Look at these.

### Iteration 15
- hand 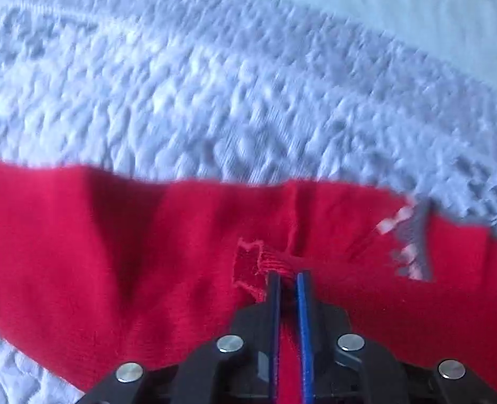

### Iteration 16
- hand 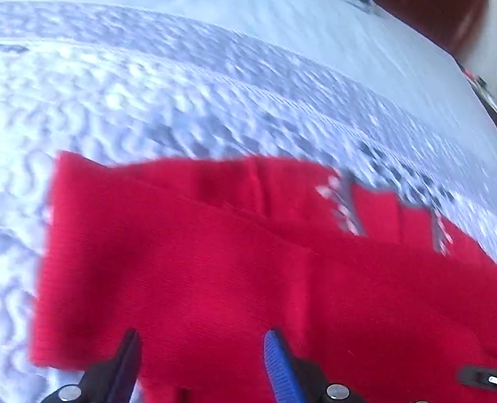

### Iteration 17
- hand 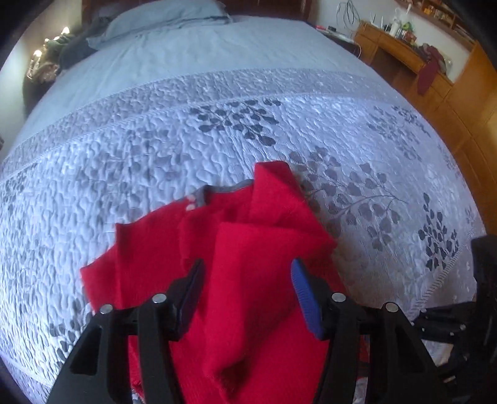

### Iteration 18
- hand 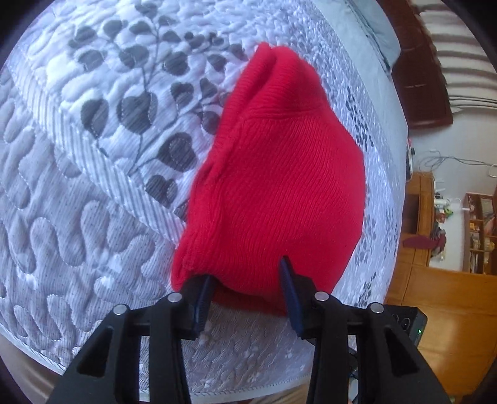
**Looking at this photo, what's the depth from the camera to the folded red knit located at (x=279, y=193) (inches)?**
Roughly 5.4in from the viewpoint.

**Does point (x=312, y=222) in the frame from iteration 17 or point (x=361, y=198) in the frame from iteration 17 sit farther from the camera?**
The more distant is point (x=361, y=198) in the frame from iteration 17.

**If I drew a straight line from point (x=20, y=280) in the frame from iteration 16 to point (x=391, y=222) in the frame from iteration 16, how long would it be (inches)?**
roughly 12.8in

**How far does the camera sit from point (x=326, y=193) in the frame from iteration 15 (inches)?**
It's 9.3in away.

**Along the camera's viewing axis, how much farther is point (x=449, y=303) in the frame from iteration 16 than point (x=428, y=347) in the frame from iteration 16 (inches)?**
Depth difference is 2.4in.

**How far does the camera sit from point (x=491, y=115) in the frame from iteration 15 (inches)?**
Depth: 12.5in.

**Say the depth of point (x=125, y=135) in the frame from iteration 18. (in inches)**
3.4in, roughly.

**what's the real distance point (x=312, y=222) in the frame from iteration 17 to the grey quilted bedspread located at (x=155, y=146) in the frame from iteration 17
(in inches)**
approx 10.9in

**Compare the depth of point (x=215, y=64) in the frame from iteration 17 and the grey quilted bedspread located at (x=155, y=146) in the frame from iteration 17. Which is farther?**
Point (x=215, y=64) in the frame from iteration 17, by depth.

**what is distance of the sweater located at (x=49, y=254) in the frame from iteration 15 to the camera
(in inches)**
Close to 7.0in.

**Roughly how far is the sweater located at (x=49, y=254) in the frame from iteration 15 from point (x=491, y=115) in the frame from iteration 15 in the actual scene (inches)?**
Roughly 18.8in in a straight line.

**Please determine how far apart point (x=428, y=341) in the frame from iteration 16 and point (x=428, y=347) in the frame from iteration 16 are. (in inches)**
About 0.2in, straight-line.

